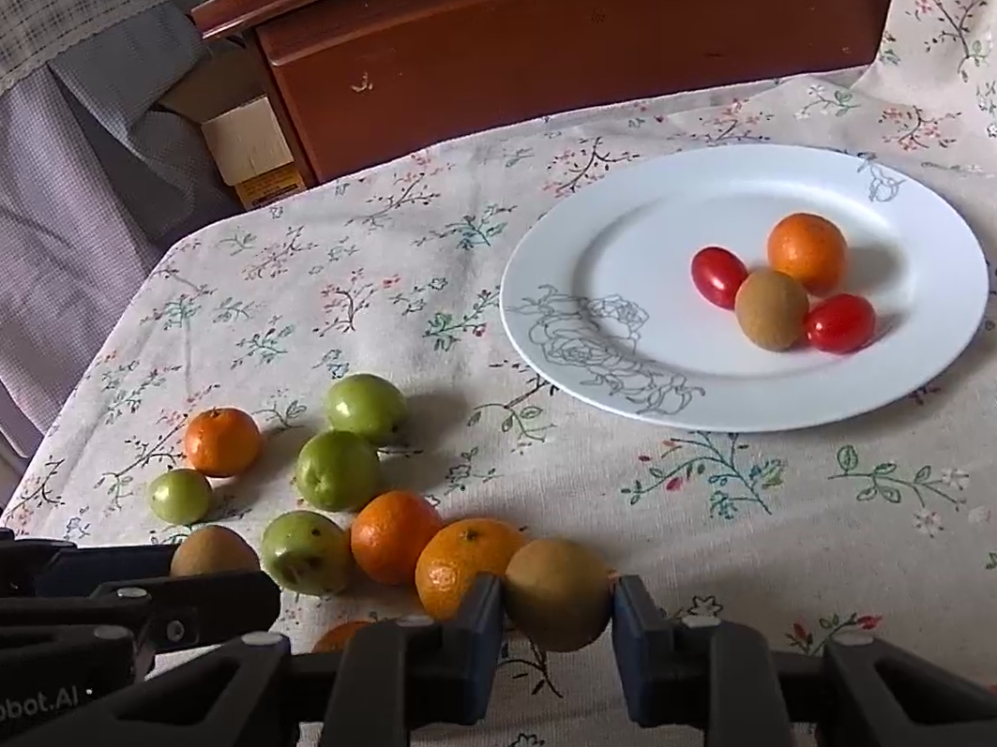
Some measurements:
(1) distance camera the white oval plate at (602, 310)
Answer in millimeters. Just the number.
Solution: 286
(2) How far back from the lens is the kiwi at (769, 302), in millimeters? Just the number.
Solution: 236
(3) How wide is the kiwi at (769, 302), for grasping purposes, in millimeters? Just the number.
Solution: 26
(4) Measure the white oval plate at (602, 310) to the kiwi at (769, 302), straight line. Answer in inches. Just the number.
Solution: 3
